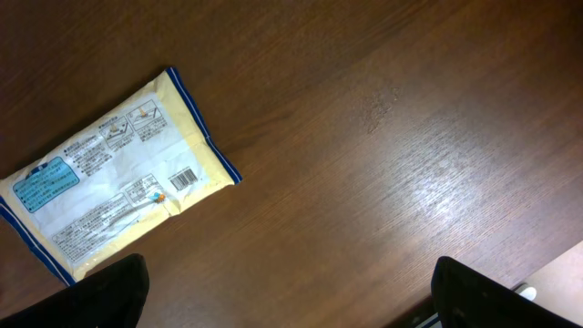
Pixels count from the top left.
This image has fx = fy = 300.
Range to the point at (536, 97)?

13.9 in

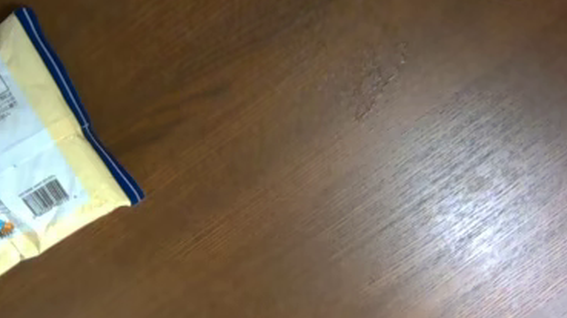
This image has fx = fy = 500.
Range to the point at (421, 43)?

14.0 in

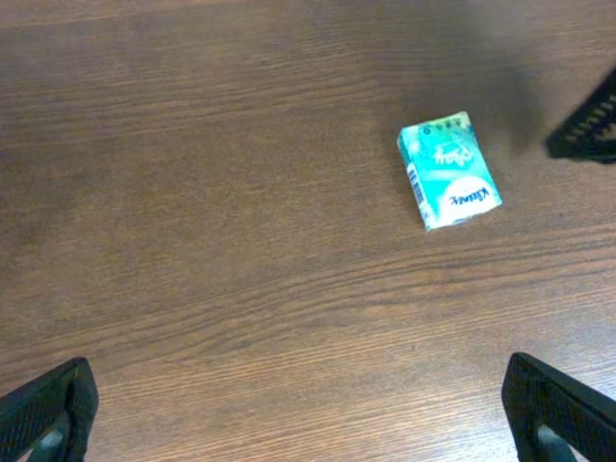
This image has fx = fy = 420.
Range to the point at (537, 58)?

14.2 in

